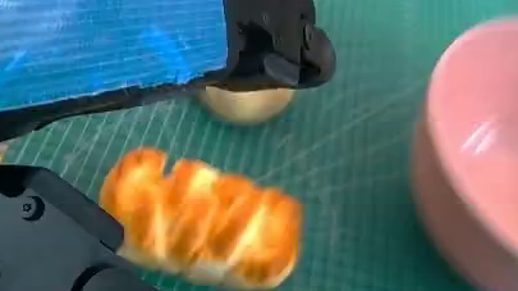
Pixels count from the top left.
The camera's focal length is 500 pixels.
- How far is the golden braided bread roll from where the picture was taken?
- 0.239 m.
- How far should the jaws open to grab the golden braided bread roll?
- 0.056 m.
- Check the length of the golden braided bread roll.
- 0.103 m.
